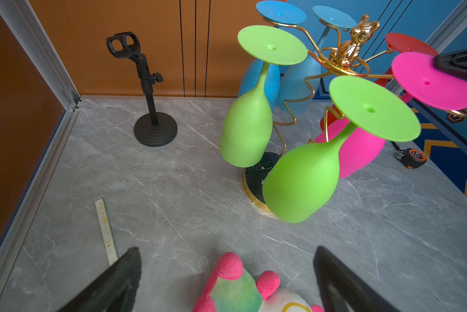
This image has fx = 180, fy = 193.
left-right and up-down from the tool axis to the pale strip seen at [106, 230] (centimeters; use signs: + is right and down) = (-22.7, 18.0)
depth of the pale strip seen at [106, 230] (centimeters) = 33.4
